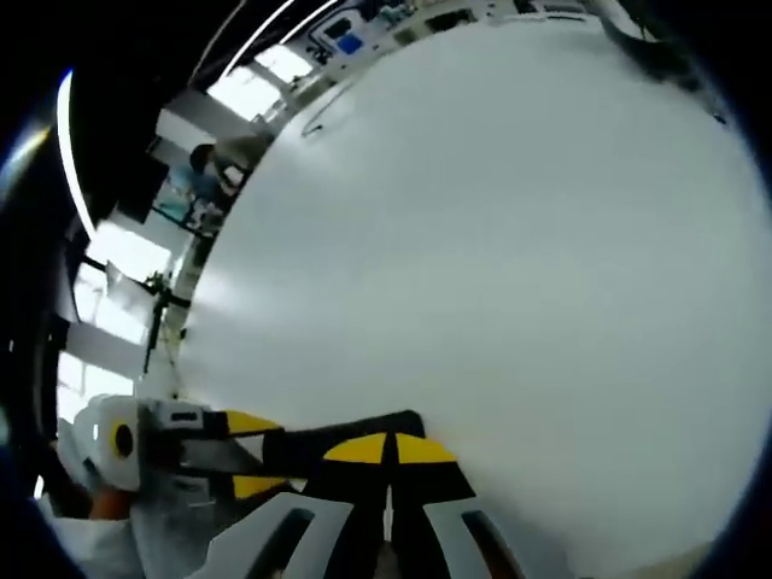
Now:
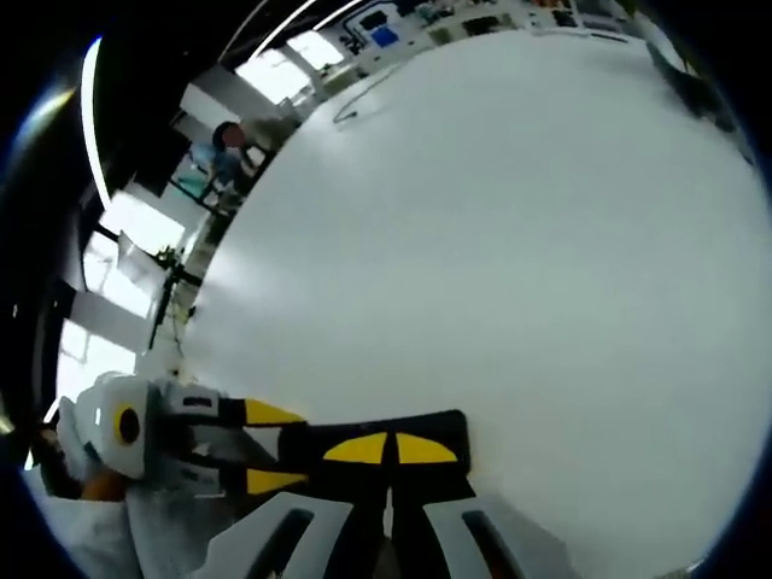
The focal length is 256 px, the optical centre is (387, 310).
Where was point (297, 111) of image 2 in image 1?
[270, 126]
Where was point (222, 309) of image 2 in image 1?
[212, 328]
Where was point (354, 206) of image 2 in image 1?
[327, 214]
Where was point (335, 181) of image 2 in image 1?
[309, 192]
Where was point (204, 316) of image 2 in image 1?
[195, 337]
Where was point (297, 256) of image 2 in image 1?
[278, 268]
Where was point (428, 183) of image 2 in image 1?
[396, 184]
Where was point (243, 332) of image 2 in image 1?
[233, 348]
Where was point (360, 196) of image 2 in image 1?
[332, 203]
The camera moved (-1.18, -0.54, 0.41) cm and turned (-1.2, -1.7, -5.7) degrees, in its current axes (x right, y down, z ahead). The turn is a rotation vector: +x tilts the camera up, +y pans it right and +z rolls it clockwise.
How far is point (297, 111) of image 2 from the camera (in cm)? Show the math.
Match in image 1: (270, 126)
Lens distortion: too large to triangulate
Depth by eye ≈ 166.0 cm
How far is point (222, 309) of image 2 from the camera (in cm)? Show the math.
Match in image 1: (212, 328)
Lens distortion: too large to triangulate
Depth by eye ≈ 41.9 cm
